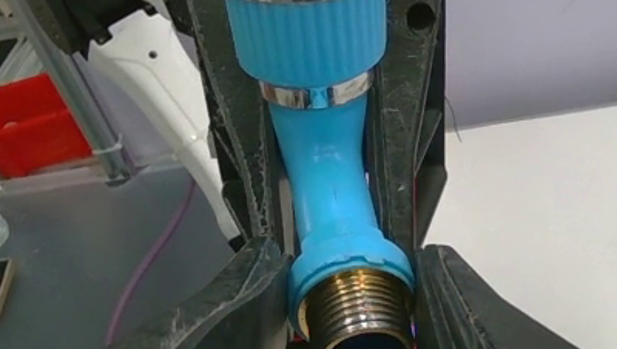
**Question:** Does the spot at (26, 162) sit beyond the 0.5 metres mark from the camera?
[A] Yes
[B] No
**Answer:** A

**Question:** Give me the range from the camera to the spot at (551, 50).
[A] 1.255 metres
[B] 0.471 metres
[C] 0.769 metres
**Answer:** C

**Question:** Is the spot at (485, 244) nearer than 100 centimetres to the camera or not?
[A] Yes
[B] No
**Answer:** A

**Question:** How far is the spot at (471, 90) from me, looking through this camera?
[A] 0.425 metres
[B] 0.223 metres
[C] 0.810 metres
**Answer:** C

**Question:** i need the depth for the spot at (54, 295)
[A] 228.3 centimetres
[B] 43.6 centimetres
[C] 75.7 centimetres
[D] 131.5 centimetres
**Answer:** C

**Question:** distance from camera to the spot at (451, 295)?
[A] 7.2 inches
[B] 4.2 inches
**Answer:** B

